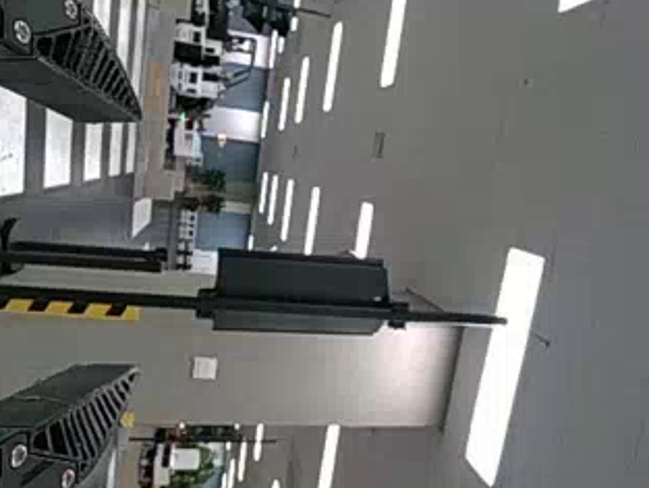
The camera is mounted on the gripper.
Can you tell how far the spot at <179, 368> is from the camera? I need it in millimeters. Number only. 2406
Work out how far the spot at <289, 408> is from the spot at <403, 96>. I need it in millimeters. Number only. 2840
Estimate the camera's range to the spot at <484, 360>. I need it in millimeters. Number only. 2549
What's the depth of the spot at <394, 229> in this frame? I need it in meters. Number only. 3.897
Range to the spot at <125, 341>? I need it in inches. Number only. 91.1
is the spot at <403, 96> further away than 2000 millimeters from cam yes
